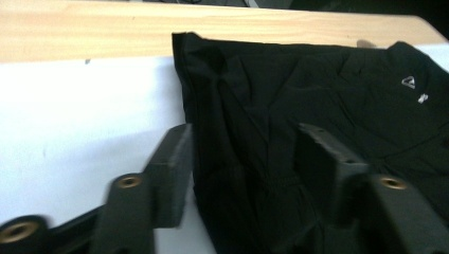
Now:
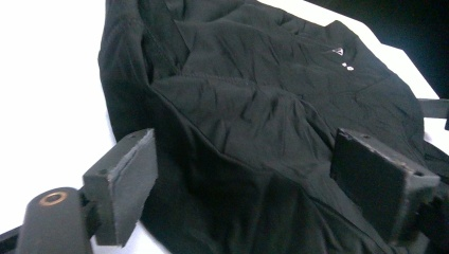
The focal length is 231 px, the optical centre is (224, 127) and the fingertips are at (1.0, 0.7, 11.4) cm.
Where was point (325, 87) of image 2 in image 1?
[406, 139]
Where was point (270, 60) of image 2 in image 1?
[345, 125]
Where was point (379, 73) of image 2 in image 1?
out of view
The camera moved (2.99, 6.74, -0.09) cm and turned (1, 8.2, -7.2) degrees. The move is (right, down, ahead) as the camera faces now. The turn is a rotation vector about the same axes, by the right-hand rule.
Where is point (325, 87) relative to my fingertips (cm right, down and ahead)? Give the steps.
Match in image 1: (406, 139)
Lens distortion: small
With the camera's turn undone = (406, 139) rotated by (-1, -8.2, 7.2) degrees = (355, 160)
Parallax in y = 160 - 87 = 73 px
Pixels from centre = 160 - 127 = 33 px
Depth = (focal length · move down - pixels from centre · move ahead) / parallax = (231 · 6.74 - 33 · (-0.09)) / 73 = (1556.94 - (-2.97)) / 73 = 1559.91 / 73 = 21.4 cm
Right of the camera = (x - centre x) · depth / focal length = (325 - 224) · 21.4 / 231 = 9.4 cm
Down from the camera = (y - centre y) · depth / focal length = (87 - 127) · 21.4 / 231 = -3.7 cm
From the fingertips = (right, down, depth) - fingertips = (9.4, -3.7, 21.4) - (1.0, 0.7, 11.4) = (8.4, -4.4, 10.0) cm
Between the fingers? no
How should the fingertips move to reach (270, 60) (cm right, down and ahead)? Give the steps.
Match in image 1: (345, 125)
Lens distortion: small
With the camera's turn undone = (345, 125) rotated by (-1, -8.2, 7.2) degrees = (305, 141)
Parallax in y = 141 - 60 = 81 px
Pixels from centre = 141 - 127 = 14 px
Depth = (focal length · move down - pixels from centre · move ahead) / parallax = (231 · 6.74 - 14 · (-0.09)) / 81 = (1556.94 - (-1.26)) / 81 = 1558.2 / 81 = 19.2 cm
Right of the camera = (x - centre x) · depth / focal length = (270 - 224) · 19.2 / 231 = 3.8 cm
Down from the camera = (y - centre y) · depth / focal length = (60 - 127) · 19.2 / 231 = -5.6 cm
From the fingertips = (right, down, depth) - fingertips = (3.8, -5.6, 19.2) - (1.0, 0.7, 11.4) = (2.8, -6.3, 7.8) cm
Between the fingers? no
